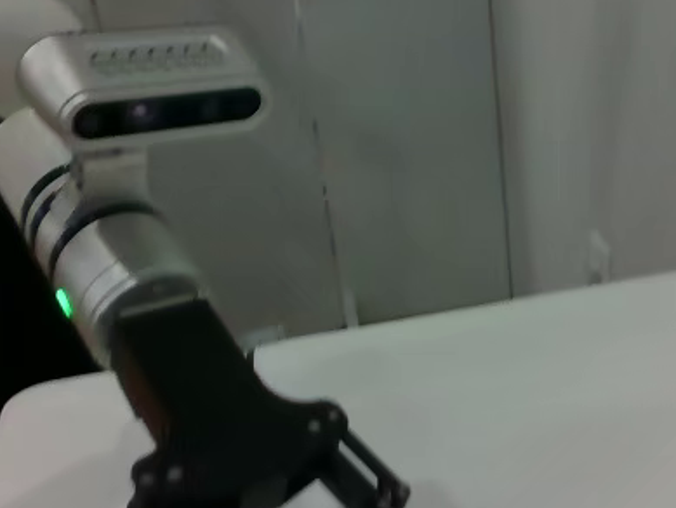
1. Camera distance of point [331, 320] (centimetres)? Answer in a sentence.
The camera sees point [331, 320] at a depth of 232.2 centimetres.
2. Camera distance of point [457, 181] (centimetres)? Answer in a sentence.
The camera sees point [457, 181] at a depth of 226.0 centimetres.
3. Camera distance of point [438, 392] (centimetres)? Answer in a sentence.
The camera sees point [438, 392] at a depth of 68.6 centimetres.
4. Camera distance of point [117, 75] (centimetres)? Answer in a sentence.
The camera sees point [117, 75] at a depth of 39.8 centimetres.
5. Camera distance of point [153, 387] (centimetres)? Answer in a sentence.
The camera sees point [153, 387] at a depth of 40.8 centimetres.
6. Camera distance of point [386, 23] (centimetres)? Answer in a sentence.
The camera sees point [386, 23] at a depth of 209.5 centimetres.
